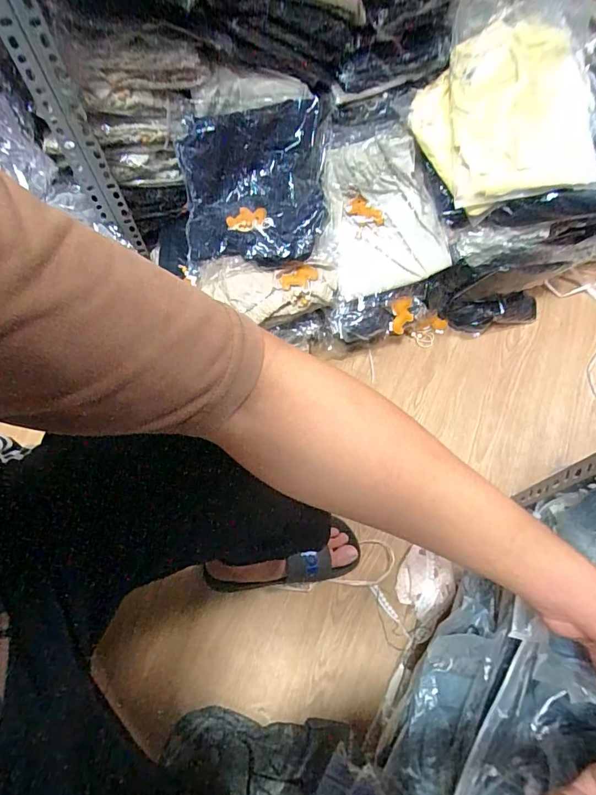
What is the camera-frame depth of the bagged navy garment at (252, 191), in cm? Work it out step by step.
Opposite edges: (268, 105), (268, 266)
True size parallel to the image plane ≈ 27.5 cm
Size in pixels = 266 - 105 = 161 px
Focal length ≈ 440 px
Distance from the camera = focal length × true size / size in pixels = 440 × 27.5 / 161 = 75.2 cm
